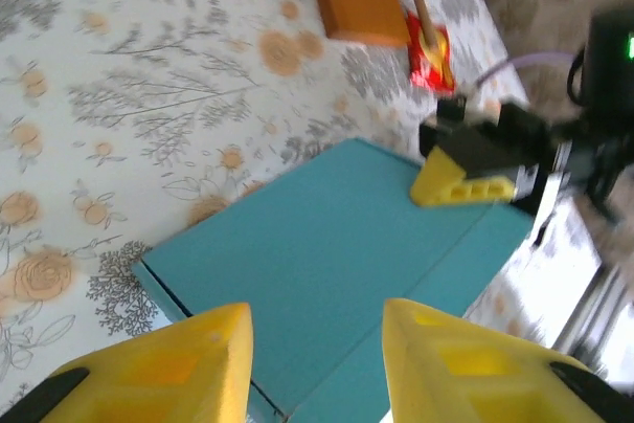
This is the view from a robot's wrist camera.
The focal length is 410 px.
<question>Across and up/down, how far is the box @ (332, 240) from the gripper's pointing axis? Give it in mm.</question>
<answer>right by 11 mm, down by 78 mm</answer>
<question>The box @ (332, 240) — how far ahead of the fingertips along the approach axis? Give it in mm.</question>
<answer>roughly 143 mm</answer>
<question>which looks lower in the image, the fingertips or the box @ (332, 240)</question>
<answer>the fingertips</answer>
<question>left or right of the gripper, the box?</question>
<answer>right</answer>
